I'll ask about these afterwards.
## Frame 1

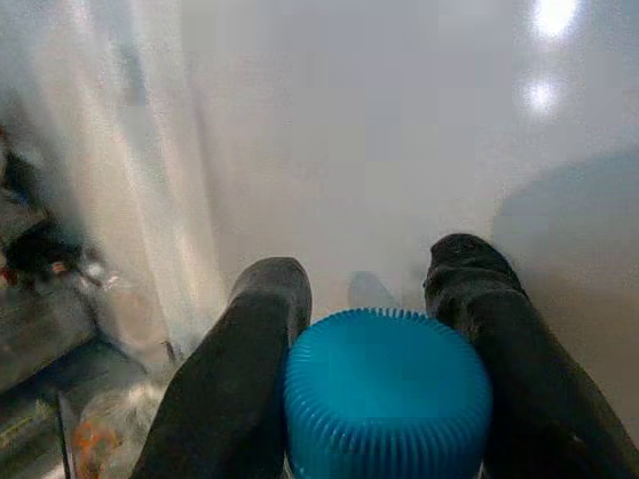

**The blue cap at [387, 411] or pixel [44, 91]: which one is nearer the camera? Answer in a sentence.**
Comparing the blue cap at [387, 411] with pixel [44, 91], the nearer to the camera is the blue cap at [387, 411].

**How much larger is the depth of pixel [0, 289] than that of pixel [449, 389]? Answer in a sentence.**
How much farther pixel [0, 289] is than pixel [449, 389] from the camera: 39.2 cm.

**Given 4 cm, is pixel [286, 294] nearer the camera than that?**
no

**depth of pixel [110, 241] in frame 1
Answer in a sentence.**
The distance from the camera to pixel [110, 241] in frame 1 is 43.9 cm.

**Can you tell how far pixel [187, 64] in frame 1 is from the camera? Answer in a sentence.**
From where the picture was taken, pixel [187, 64] in frame 1 is about 26.1 cm away.

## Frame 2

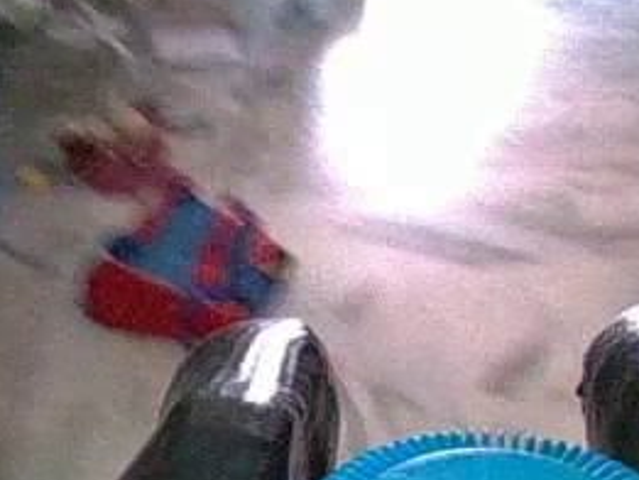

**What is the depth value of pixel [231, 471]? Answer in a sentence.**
Relative to the camera, pixel [231, 471] sits at a depth of 6.7 cm.

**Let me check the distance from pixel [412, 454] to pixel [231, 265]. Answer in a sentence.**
The distance from pixel [412, 454] to pixel [231, 265] is 134.5 cm.

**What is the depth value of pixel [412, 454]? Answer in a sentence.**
As far as I can tell, pixel [412, 454] is 7.3 cm from the camera.

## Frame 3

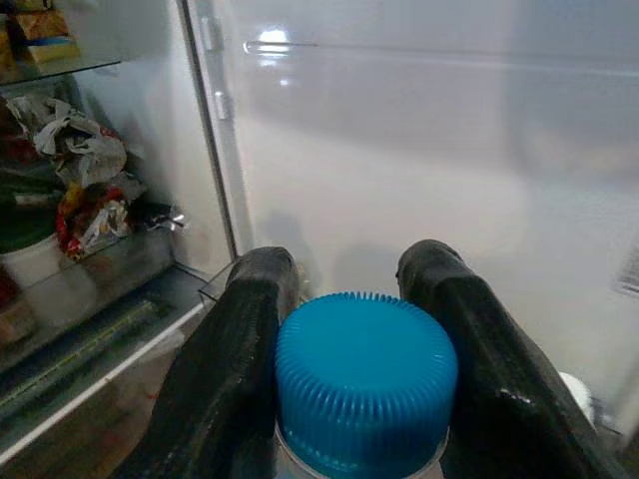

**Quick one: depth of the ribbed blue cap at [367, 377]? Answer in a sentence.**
The ribbed blue cap at [367, 377] sits 6.0 cm from the camera.

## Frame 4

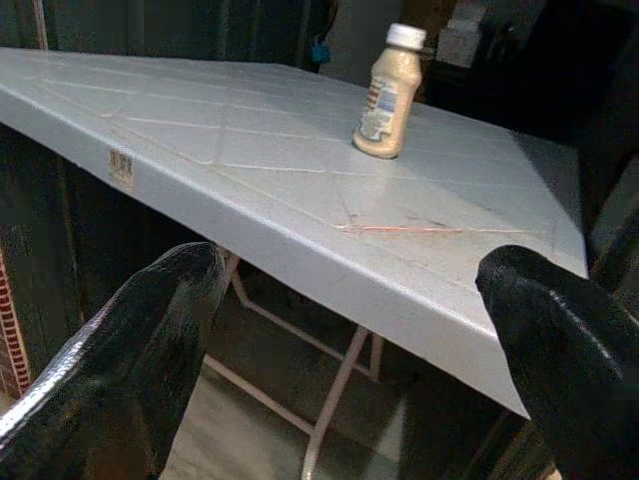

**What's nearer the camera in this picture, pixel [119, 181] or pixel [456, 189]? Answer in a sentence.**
Of the two, pixel [119, 181] and pixel [456, 189], the one nearest the camera is pixel [119, 181].

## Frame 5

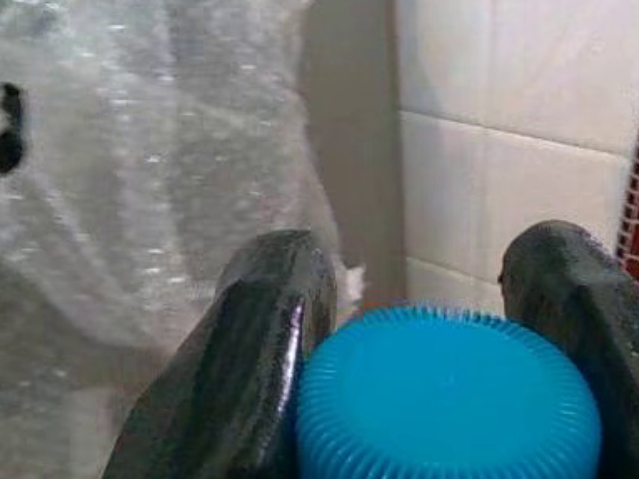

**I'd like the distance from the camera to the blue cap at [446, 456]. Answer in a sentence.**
Along the camera's viewing axis, the blue cap at [446, 456] is 6.0 cm out.

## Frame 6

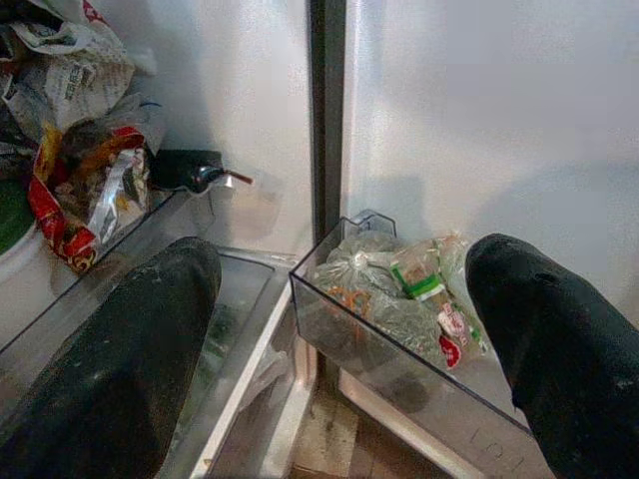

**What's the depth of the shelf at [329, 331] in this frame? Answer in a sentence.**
The shelf at [329, 331] is at a depth of 36.6 cm.

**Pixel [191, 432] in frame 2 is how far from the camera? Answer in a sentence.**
Pixel [191, 432] in frame 2 appears at a camera distance of 7.1 cm.

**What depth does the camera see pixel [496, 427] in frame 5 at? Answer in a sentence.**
The camera is separated from pixel [496, 427] in frame 5 by 6.2 cm.

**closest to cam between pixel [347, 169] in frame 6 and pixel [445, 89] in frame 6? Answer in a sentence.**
In the depth comparison of pixel [347, 169] in frame 6 and pixel [445, 89] in frame 6, the closer one is pixel [445, 89] in frame 6.

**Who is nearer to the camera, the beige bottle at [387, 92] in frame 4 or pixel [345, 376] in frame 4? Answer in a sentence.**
For the beige bottle at [387, 92] in frame 4 versus pixel [345, 376] in frame 4, closer to the camera is the beige bottle at [387, 92] in frame 4.

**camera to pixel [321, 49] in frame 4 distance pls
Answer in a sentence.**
Pixel [321, 49] in frame 4 appears at a camera distance of 123.8 cm.

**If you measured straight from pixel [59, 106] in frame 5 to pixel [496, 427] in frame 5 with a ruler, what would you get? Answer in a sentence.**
Measured in 3D, the distance from pixel [59, 106] in frame 5 to pixel [496, 427] in frame 5 is 29.6 cm.

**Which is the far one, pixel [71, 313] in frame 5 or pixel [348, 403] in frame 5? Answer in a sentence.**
Of pixel [71, 313] in frame 5 and pixel [348, 403] in frame 5, the more distant from the viewpoint is pixel [71, 313] in frame 5.

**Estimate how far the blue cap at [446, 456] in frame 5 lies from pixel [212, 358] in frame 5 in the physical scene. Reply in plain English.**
Straight-line distance, pixel [212, 358] in frame 5 to the blue cap at [446, 456] in frame 5: 2.4 cm.

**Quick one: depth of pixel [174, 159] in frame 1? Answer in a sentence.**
The image puts pixel [174, 159] in frame 1 at a depth of 30.9 cm.

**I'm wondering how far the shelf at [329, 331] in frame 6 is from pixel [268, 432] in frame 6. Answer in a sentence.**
The distance from pixel [268, 432] in frame 6 to the shelf at [329, 331] in frame 6 is 33.4 cm.

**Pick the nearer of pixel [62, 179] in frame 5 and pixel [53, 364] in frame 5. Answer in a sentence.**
Measured from the camera, the closer of pixel [62, 179] in frame 5 and pixel [53, 364] in frame 5 is pixel [62, 179] in frame 5.

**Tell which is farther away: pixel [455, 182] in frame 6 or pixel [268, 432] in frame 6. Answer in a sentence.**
Of pixel [455, 182] in frame 6 and pixel [268, 432] in frame 6, the more distant from the viewpoint is pixel [268, 432] in frame 6.

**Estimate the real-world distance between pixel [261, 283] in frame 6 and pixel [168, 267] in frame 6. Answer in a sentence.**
The distance separating pixel [261, 283] in frame 6 and pixel [168, 267] in frame 6 is roughly 42.4 cm.

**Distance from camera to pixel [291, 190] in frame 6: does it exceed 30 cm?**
yes

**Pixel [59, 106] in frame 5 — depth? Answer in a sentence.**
From where the picture was taken, pixel [59, 106] in frame 5 is about 31.4 cm away.

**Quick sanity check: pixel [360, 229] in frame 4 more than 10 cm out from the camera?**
yes

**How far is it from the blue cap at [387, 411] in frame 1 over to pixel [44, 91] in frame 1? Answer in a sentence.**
The Euclidean distance from the blue cap at [387, 411] in frame 1 to pixel [44, 91] in frame 1 measures 43.7 cm.

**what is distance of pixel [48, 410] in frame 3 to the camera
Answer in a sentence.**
As far as I can tell, pixel [48, 410] in frame 3 is 53.9 cm from the camera.

